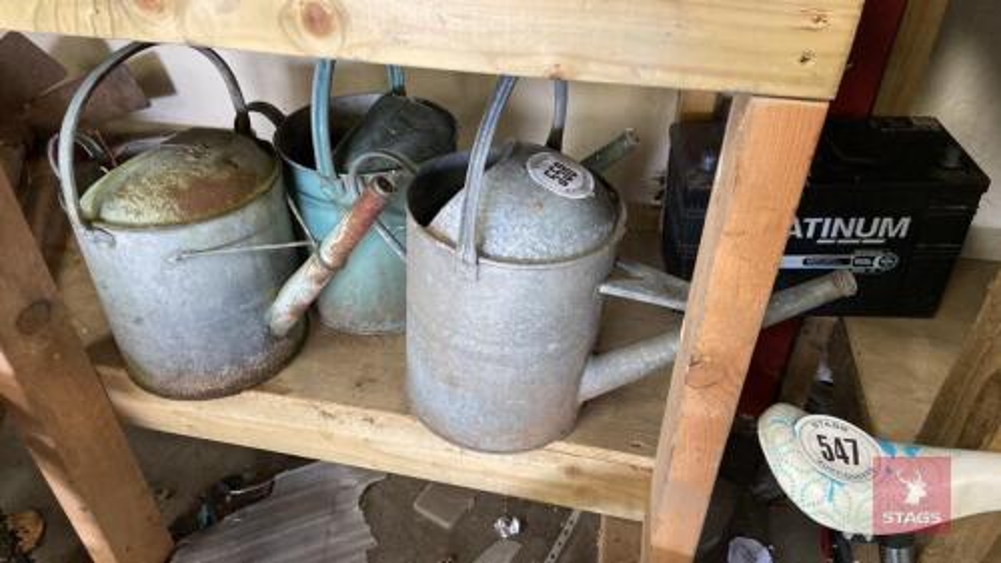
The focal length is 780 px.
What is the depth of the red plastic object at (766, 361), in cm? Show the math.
Edges: (784, 320), (751, 417)
True size ~ 15.2 cm
Apparent size = sqrt((784 - 751)**2 + (417 - 320)**2) = 102 px
Depth = focal length * true size / apparent size = 780 * 15.2 / 102 = 116.2 cm
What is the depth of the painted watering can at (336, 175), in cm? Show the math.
Edges: (398, 66), (324, 322)
True size ~ 30.4 cm
Apparent size = sqrt((398 - 324)**2 + (322 - 66)**2) = 266 px
Depth = focal length * true size / apparent size = 780 * 30.4 / 266 = 89.1 cm
